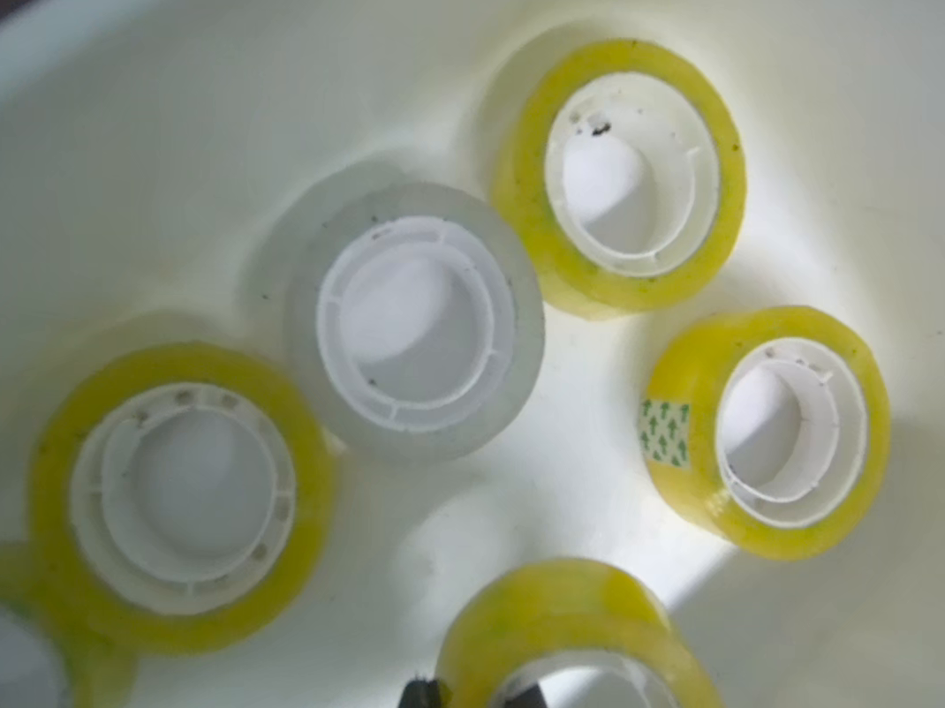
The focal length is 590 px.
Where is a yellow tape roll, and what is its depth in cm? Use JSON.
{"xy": [625, 113], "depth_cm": 12.1}
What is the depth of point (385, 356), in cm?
12.2
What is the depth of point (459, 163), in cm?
12.4
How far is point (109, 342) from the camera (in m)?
0.108
